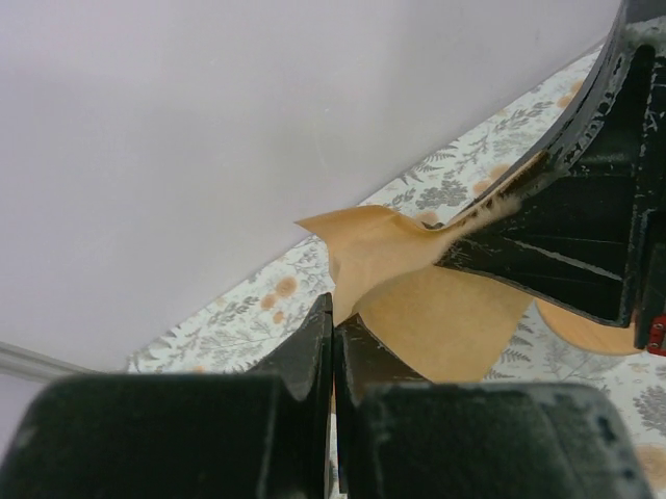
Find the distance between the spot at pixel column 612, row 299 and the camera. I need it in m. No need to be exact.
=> Maybe 0.14 metres.
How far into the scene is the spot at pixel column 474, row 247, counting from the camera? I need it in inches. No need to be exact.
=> Depth: 7 inches.
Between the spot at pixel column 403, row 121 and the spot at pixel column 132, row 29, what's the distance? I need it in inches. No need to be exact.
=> Around 16 inches, point to point.
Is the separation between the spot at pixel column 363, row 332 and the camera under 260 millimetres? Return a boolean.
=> True
